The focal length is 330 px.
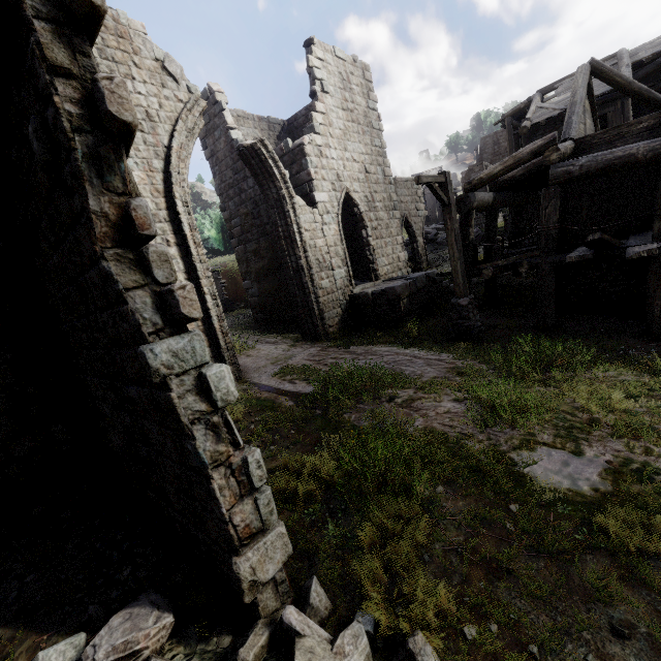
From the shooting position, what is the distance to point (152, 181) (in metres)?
8.00

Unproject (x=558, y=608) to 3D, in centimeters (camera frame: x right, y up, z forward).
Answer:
(203, -248, 295)

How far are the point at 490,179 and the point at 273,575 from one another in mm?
10839

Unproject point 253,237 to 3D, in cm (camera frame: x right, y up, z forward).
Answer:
(-352, 428, 1512)

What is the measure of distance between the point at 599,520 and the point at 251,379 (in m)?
7.62

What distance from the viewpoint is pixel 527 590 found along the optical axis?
3.11m

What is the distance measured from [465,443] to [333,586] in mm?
2760

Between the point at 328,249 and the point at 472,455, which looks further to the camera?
the point at 328,249

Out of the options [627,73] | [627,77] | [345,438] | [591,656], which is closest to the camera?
[591,656]

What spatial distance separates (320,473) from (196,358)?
3021 mm

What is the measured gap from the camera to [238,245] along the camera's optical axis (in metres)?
15.9

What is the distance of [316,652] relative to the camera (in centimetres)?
257

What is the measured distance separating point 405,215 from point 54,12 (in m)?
18.6

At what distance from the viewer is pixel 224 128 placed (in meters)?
14.2

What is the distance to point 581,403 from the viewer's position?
5.62 m

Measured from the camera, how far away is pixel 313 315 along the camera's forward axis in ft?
38.6

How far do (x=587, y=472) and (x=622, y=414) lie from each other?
5.72ft

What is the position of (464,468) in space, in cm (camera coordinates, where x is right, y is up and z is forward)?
(192, -198, 474)

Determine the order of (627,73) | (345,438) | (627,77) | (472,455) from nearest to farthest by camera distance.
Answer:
(472,455) < (345,438) < (627,77) < (627,73)

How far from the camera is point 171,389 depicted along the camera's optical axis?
9.36ft

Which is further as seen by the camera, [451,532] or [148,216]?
[451,532]

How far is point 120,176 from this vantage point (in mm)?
2934

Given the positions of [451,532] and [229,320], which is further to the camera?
[229,320]
